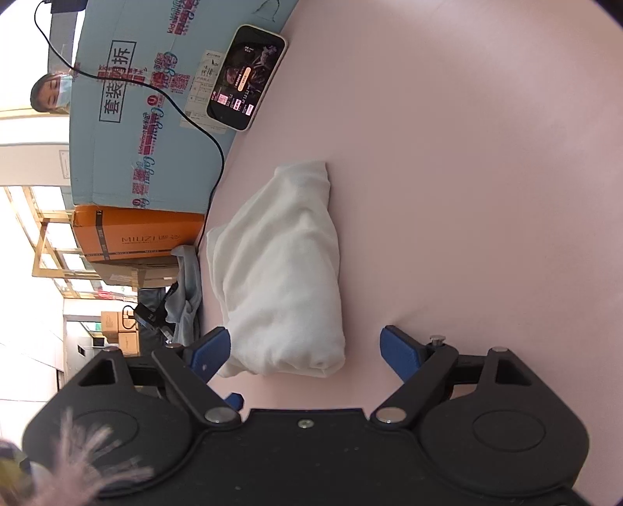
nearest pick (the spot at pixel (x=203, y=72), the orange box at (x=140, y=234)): The spot at pixel (x=203, y=72).
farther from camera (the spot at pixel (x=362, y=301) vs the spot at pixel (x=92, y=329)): The spot at pixel (x=92, y=329).
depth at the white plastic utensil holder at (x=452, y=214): White plastic utensil holder not visible.
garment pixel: (x=284, y=265)
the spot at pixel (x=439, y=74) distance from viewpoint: 123 mm.
